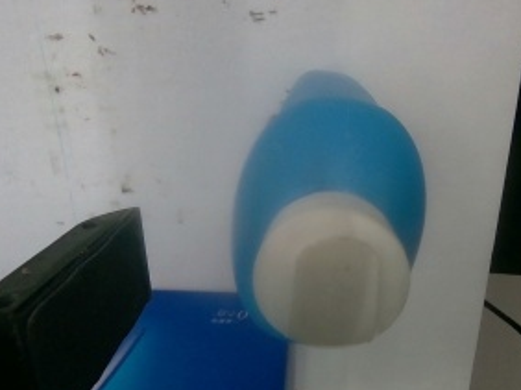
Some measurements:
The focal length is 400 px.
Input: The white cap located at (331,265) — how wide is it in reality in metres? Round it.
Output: 0.03 m
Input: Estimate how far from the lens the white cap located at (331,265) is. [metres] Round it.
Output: 0.08 m
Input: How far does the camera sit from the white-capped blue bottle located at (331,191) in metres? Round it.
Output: 0.09 m
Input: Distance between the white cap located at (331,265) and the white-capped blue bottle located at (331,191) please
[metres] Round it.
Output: 0.02 m
